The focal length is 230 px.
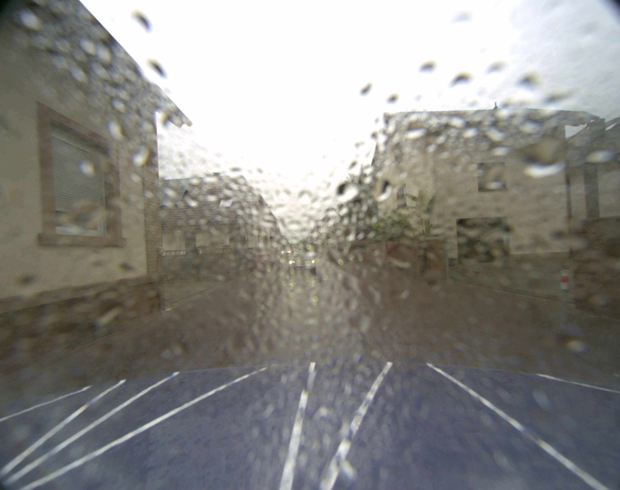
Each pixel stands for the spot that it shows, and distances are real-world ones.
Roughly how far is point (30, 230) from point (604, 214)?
82.4 ft

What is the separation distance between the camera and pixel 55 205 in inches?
146

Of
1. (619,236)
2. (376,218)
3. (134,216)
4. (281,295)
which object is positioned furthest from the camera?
(376,218)

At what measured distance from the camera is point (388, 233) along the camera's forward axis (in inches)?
522

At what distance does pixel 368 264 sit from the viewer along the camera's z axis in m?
17.1

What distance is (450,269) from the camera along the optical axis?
838 centimetres

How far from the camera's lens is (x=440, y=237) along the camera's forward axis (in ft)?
33.7

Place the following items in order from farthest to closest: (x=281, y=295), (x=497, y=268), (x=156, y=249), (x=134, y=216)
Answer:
(x=497, y=268), (x=281, y=295), (x=156, y=249), (x=134, y=216)

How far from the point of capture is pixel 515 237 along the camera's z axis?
10.4 meters

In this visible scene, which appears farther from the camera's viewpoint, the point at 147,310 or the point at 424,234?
the point at 424,234

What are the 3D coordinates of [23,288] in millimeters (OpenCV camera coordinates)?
(-3818, 586, 3103)

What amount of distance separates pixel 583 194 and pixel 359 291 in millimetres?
18981

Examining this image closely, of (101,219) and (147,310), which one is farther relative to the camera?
(147,310)

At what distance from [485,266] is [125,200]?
13.5 m

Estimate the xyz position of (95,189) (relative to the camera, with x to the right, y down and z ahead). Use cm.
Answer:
(-404, -104, 439)

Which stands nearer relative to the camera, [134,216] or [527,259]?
[134,216]

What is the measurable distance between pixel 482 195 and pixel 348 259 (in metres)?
14.5

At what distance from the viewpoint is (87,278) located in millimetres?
3982

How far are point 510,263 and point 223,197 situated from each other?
63.5 ft

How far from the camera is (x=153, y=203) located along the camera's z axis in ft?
18.7

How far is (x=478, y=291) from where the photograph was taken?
7.00 metres

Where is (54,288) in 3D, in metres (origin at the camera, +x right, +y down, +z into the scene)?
(-3.81, 0.65, 3.46)

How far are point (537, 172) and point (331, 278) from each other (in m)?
10.9
